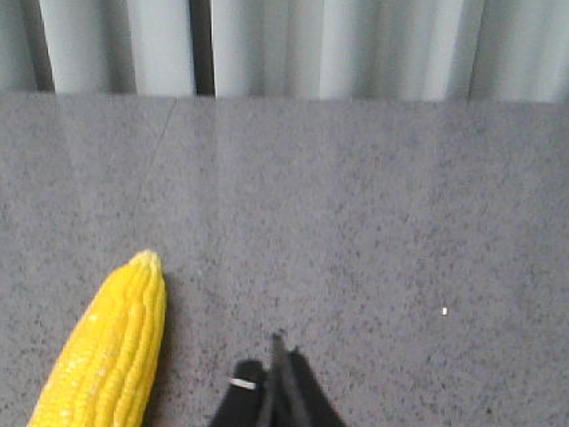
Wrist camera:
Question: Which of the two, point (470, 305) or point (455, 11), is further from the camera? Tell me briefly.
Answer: Farther: point (455, 11)

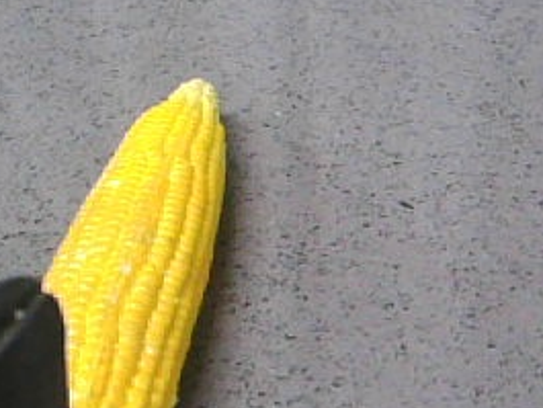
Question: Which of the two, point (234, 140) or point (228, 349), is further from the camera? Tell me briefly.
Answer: Farther: point (234, 140)

